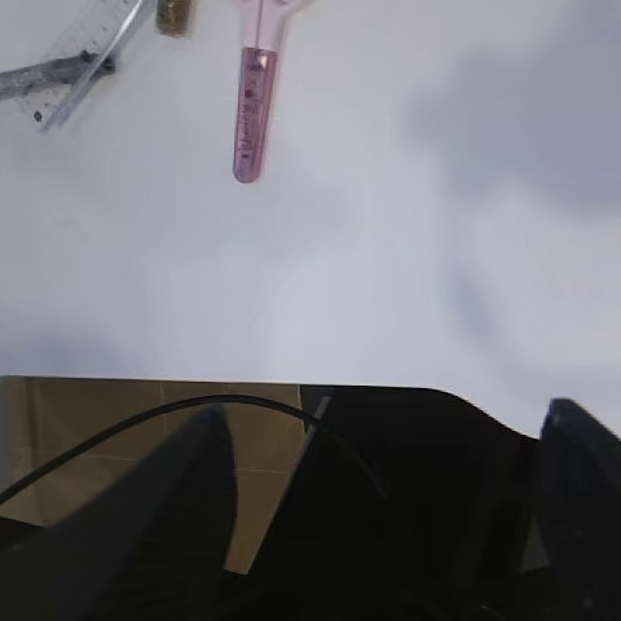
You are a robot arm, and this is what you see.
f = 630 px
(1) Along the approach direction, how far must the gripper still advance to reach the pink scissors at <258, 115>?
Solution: 24cm
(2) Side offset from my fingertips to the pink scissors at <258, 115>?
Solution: left by 6cm
